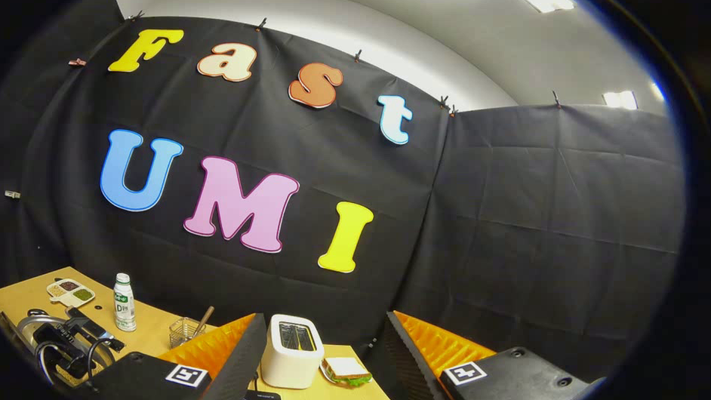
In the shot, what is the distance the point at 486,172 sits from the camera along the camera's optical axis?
3.607 ft

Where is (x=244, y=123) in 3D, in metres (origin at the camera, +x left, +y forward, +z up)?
(0.432, 0.849, 0.352)

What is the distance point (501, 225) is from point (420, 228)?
411mm

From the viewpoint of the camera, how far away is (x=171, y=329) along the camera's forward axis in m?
0.377

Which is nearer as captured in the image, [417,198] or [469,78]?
[417,198]

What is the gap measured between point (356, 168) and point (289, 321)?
737 mm

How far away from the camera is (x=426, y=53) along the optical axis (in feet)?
5.009

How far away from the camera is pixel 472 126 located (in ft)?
4.215

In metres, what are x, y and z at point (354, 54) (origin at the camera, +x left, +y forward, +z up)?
(-0.024, 1.202, 0.973)

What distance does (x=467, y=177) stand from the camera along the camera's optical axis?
45.88 inches

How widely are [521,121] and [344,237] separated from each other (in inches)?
46.17

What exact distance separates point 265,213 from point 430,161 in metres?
0.905

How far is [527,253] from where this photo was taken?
0.781m

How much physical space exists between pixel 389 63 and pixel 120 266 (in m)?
1.850

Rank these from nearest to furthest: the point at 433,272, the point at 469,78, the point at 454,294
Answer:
the point at 454,294 < the point at 433,272 < the point at 469,78

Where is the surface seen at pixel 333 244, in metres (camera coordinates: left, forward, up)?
(0.084, 0.960, -0.201)

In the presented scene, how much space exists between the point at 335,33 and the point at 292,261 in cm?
148.0

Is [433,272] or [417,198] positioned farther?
[417,198]

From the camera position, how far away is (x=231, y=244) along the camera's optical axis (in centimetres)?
78.9

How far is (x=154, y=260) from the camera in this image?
0.642 m

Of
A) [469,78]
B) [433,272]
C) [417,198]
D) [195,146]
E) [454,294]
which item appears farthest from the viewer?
[469,78]

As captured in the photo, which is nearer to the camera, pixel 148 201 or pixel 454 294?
pixel 148 201

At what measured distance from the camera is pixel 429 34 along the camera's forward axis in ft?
5.473
